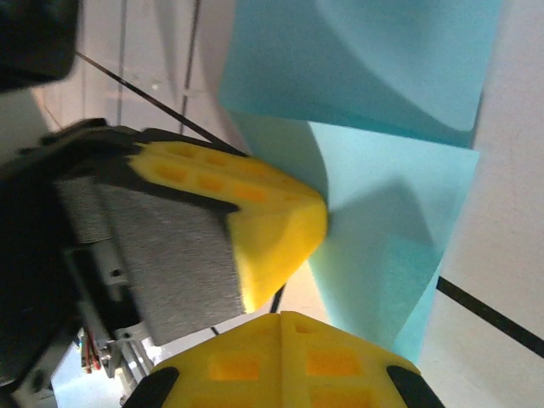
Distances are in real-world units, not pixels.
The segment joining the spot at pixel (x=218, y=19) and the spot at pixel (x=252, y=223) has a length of 11 centimetres.
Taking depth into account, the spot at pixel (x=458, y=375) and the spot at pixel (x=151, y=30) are 23 centimetres apart.
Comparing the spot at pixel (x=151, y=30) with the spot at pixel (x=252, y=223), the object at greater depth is the spot at pixel (x=151, y=30).
